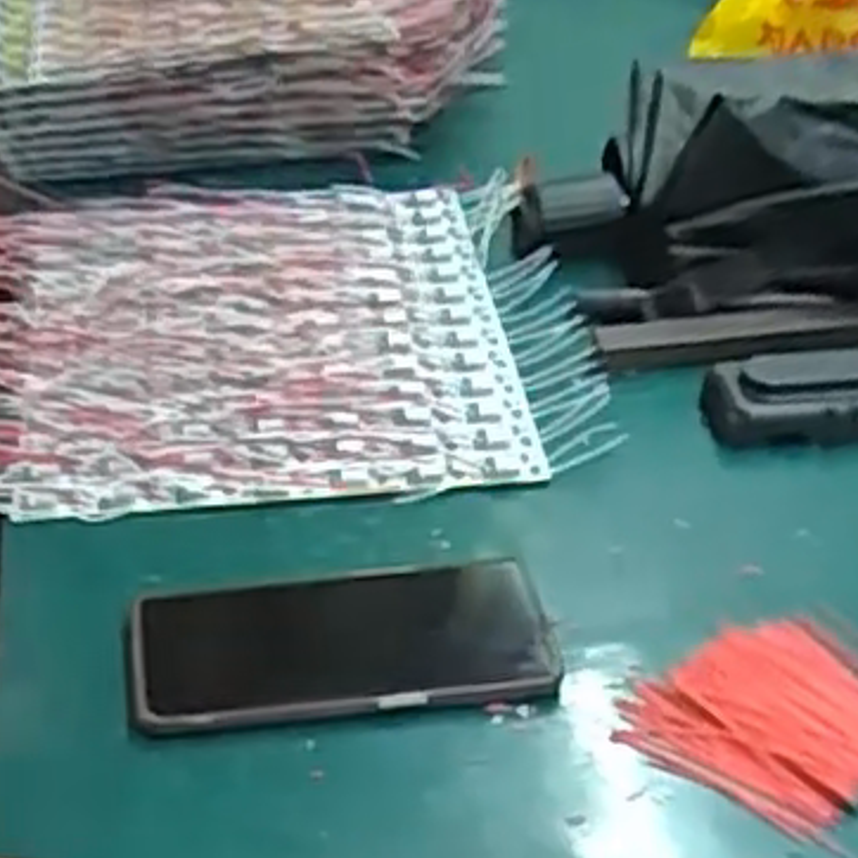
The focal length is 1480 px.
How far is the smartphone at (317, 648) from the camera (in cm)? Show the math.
Edges: (126, 670), (552, 629)
True size across the view ≈ 17.2 cm
Apparent size = √((552 - 126)² + (670 - 629)²) = 428 px
Depth = focal length · true size / apparent size = 1480 · 17.2 / 428 = 59.5 cm
